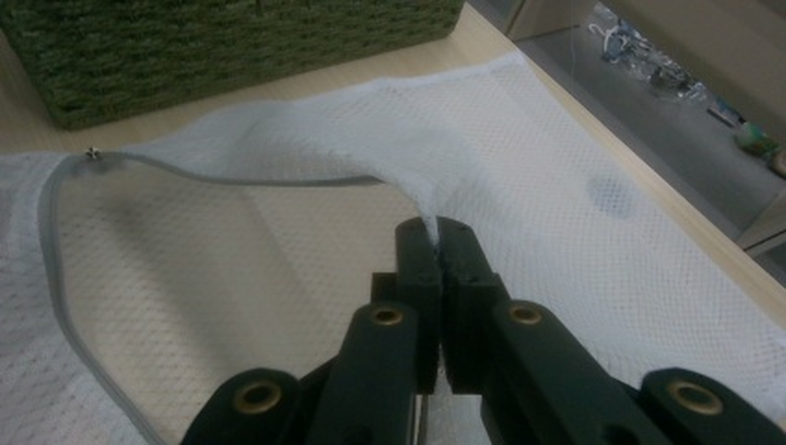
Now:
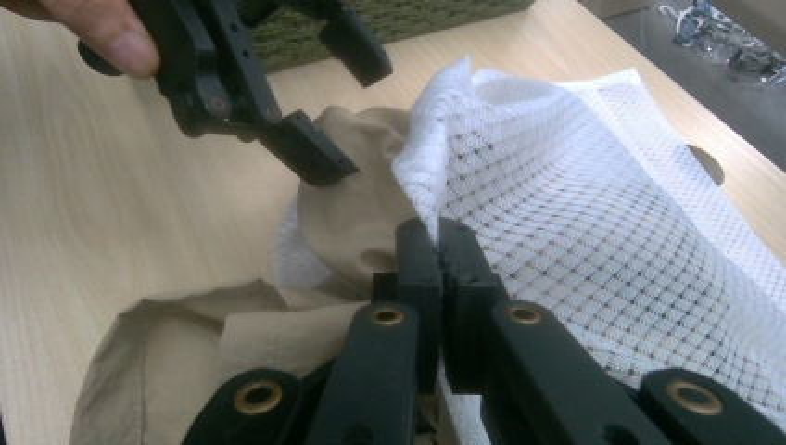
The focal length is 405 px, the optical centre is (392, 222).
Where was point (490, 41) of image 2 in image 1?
[406, 71]
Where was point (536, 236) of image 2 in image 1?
hidden
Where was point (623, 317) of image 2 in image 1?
hidden
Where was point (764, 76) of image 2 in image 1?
[681, 92]
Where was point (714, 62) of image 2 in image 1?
[638, 78]
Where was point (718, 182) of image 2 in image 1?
[628, 215]
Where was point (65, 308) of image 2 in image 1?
out of view
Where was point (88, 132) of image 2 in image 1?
out of view
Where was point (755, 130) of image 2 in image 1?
[675, 142]
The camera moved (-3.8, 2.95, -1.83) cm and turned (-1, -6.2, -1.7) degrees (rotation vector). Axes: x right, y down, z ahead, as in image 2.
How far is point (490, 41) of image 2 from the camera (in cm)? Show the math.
Same point in image 1: (406, 71)
Lens distortion: small
Without the rotation = (406, 71) rotated by (1, 6.2, 1.7) degrees = (455, 62)
Parallax in x = 455 − 490 = -35 px
Pixels from centre = 455 − 392 = 63 px
Depth = (focal length × move right − pixels from centre × move ahead) ÷ parallax = (405 × (-3.8) − 63 × (-1.83)) ÷ (-35) = (-1539 − (-115.29)) ÷ (-35) = -1423.71 ÷ (-35) = 40.7 cm
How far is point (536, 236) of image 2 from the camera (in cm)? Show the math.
Same point in image 1: hidden, so can't triangulate
Estimated depth ≈ 19.0 cm
